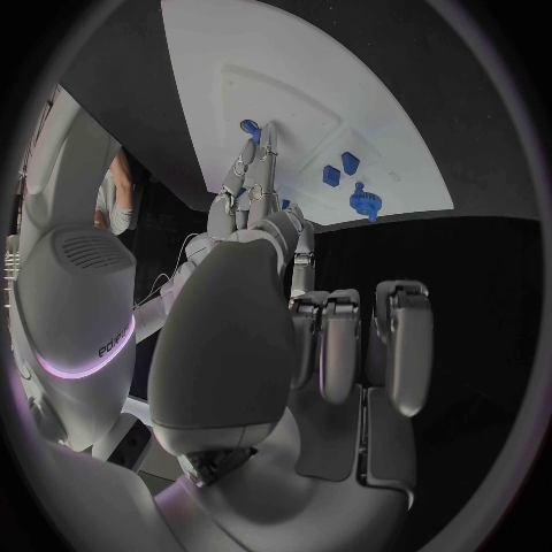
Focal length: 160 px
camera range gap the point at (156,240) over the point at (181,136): 114 cm
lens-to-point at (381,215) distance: 28 cm
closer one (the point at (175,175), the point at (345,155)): The point at (345,155)
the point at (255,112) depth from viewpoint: 12 cm
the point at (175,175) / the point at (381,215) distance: 48 cm
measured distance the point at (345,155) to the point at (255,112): 10 cm
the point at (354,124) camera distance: 11 cm
